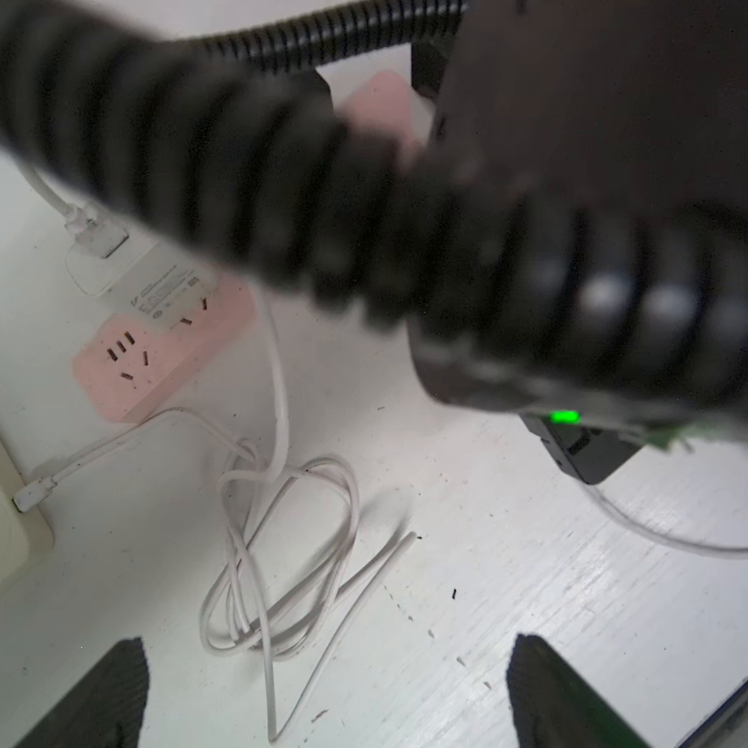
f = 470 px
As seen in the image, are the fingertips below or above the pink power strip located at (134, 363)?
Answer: below
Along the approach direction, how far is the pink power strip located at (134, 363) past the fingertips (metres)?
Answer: approximately 0.169 metres
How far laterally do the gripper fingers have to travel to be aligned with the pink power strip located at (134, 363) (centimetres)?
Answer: left: 10.3 centimetres
